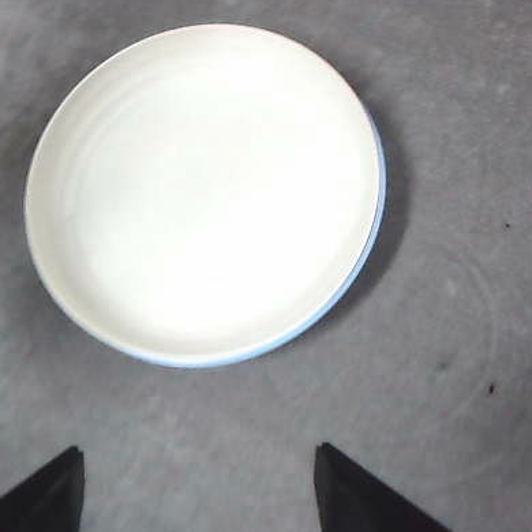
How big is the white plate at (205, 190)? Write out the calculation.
Real size ~ 20.0 cm
Opposite edges: (77, 322), (331, 68)
Apparent size = sqrt((331 - 77)**2 + (322 - 68)**2) = 359 px
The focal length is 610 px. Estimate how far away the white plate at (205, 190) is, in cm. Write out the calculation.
Depth = focal length * real size / apparent size = 610 * 20.0 / 359 = 34.0 cm
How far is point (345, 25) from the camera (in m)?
0.384
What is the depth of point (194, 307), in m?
0.353
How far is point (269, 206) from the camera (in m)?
0.357
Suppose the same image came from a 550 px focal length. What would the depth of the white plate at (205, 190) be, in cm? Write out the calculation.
Depth = focal length * real size / apparent size = 550 * 20.0 / 359 = 30.6 cm
